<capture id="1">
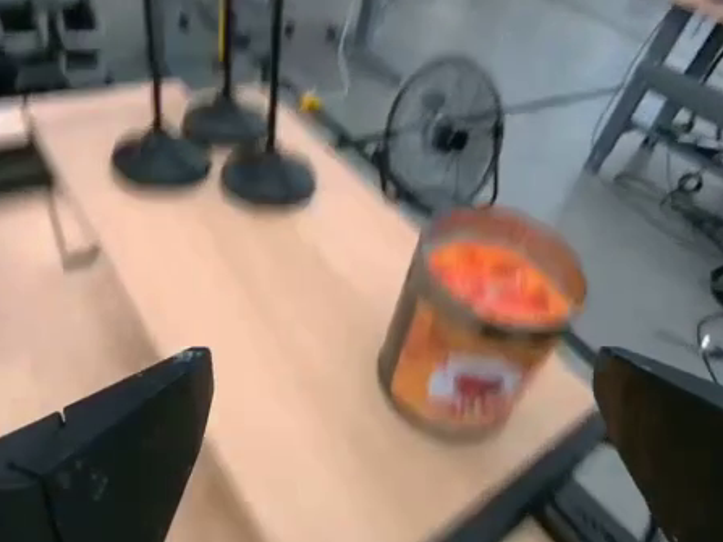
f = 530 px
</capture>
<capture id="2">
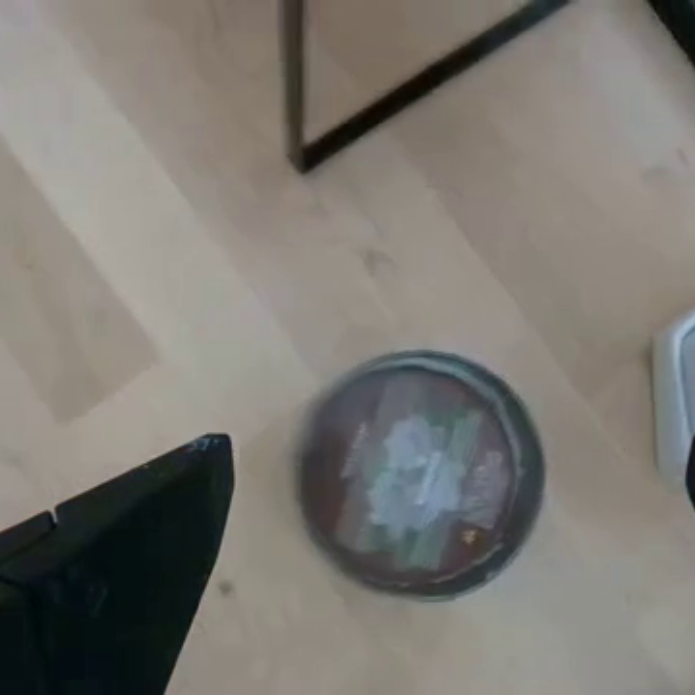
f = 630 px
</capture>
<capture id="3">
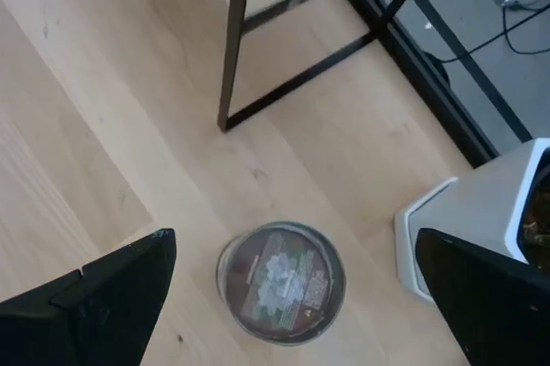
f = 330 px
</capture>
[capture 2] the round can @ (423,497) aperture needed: 3.0 inches.
